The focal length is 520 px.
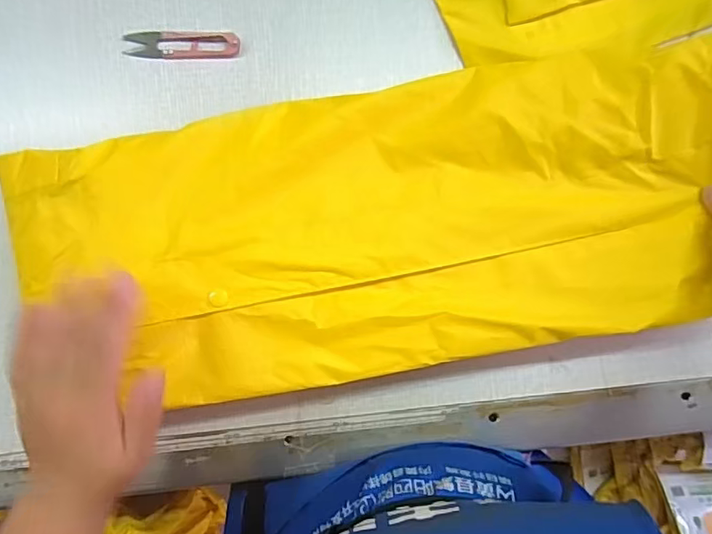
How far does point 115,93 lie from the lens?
1.506ft

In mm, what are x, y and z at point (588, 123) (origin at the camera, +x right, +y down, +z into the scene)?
(178, -111, 407)

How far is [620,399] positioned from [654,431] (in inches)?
1.77

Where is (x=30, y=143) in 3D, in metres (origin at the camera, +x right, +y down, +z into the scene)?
(-0.298, -0.113, 0.457)

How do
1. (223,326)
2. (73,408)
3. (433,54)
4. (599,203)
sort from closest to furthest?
(73,408) → (223,326) → (599,203) → (433,54)

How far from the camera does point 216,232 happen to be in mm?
383

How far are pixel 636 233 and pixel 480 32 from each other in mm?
222

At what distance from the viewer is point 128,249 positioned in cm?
37.0

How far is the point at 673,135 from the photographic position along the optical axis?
0.413m

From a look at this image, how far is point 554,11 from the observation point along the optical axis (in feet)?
1.572

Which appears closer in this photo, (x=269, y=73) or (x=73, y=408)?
(x=73, y=408)

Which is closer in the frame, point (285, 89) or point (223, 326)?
point (223, 326)

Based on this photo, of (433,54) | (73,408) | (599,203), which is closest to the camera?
(73,408)

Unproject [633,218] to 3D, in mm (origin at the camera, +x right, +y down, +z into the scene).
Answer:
(222, -39, 426)

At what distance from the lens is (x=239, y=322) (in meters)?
0.385

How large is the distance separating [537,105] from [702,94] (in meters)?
0.119

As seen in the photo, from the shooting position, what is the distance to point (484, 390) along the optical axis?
0.484 metres

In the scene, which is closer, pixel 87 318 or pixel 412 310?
pixel 87 318

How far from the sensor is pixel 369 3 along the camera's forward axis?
0.476m

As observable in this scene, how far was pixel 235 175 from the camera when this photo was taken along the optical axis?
38.8cm

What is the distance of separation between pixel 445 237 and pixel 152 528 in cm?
83.4

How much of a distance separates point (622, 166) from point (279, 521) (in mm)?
410

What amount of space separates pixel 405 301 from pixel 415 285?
1.5cm
